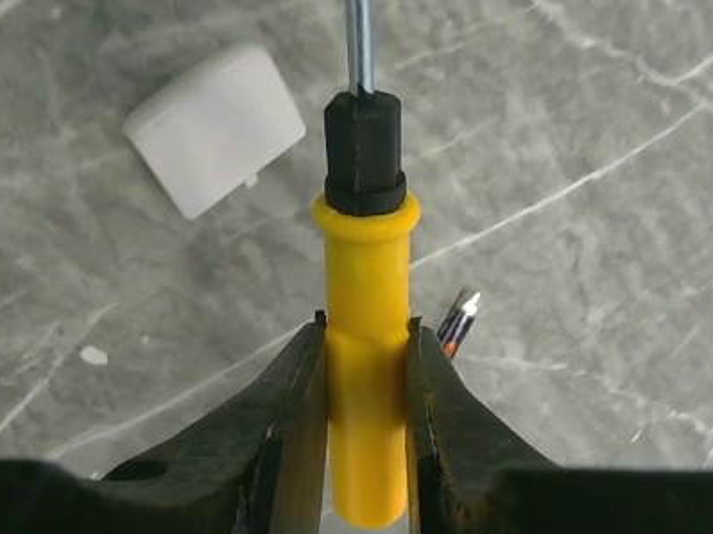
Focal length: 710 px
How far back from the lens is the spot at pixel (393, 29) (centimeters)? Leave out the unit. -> 24.3
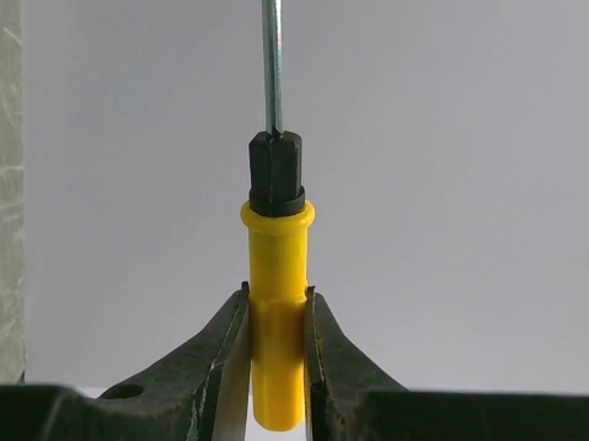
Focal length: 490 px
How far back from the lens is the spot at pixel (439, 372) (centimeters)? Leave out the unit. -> 85.6
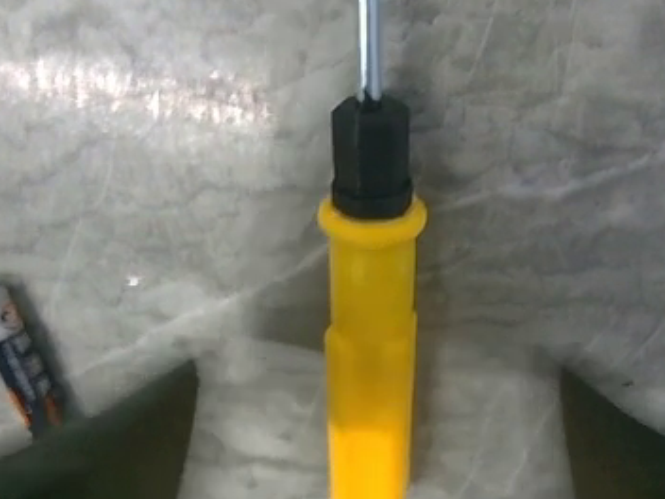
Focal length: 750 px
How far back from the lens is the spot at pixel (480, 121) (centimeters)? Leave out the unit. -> 13.1
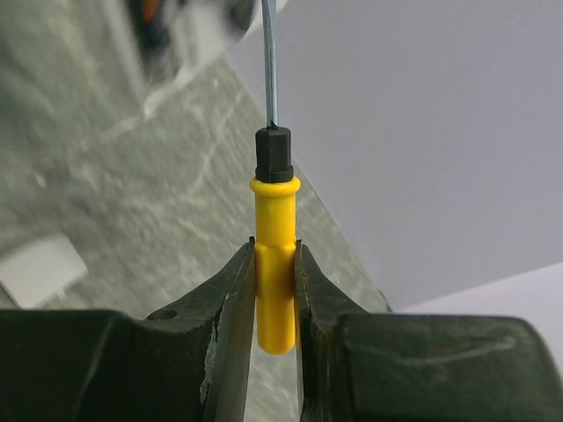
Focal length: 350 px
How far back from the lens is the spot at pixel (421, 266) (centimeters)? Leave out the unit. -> 76.5
